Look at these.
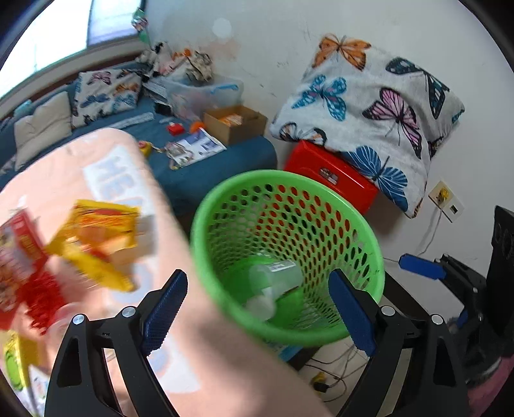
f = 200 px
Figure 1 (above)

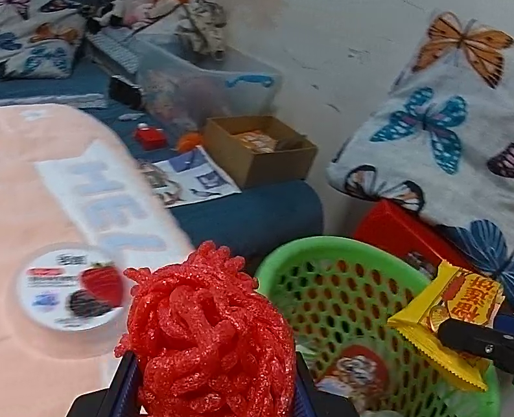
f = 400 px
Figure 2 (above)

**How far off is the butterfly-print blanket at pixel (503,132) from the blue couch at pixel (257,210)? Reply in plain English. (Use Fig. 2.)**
~59.7 centimeters

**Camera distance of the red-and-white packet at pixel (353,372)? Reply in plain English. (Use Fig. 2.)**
40.1 centimeters, roughly.

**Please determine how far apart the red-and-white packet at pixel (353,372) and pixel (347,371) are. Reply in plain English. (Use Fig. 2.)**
Somewhere around 0.9 centimeters.

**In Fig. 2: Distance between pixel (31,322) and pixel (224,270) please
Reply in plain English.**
Straight line: 16.0 centimeters.

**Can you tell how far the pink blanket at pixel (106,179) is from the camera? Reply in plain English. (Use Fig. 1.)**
Its depth is about 24.6 centimeters.

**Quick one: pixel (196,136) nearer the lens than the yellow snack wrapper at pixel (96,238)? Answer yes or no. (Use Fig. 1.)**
No.

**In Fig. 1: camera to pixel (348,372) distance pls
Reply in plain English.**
Around 63.3 centimeters.

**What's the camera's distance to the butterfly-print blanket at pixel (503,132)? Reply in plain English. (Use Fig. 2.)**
It's 59.8 centimeters away.

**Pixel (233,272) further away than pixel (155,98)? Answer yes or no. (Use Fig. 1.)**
No.

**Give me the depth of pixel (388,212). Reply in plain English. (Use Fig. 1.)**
The camera is 72.1 centimeters from pixel (388,212).

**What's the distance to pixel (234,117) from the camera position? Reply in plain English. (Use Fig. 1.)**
That's 99.9 centimeters.

